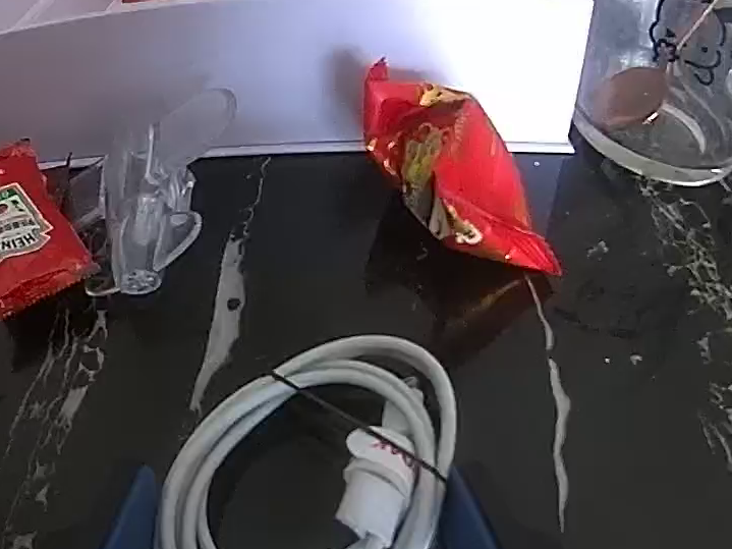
### Compare the depth of the copper spoon and the red snack packet at (490,216). Which is farther?
the copper spoon

### Give me a length estimate for the red snack packet at (490,216).
6.9 centimeters

### From the camera, how far is the red pouch at (25,253)?
16.5 centimeters

